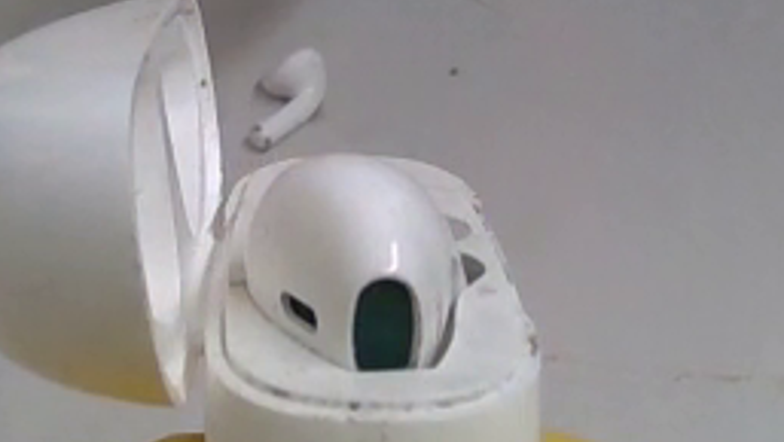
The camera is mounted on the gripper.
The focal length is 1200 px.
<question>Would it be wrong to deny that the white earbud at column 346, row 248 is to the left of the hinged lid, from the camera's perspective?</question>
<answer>No.</answer>
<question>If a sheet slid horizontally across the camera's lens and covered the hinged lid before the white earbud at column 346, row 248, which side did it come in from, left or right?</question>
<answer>Left.</answer>
